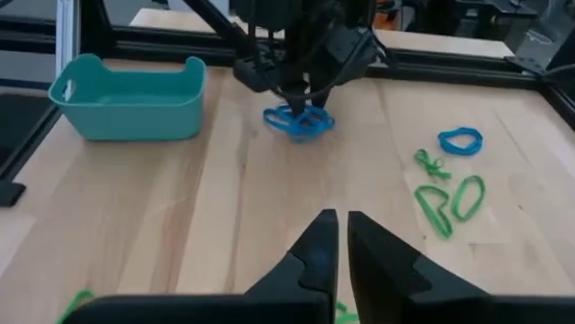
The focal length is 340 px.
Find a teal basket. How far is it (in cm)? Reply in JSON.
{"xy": [127, 106], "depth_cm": 34.3}
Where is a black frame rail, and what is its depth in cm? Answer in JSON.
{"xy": [21, 34], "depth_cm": 48.6}
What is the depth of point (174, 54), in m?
0.503
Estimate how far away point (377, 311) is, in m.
0.074
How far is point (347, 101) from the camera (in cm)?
49.6
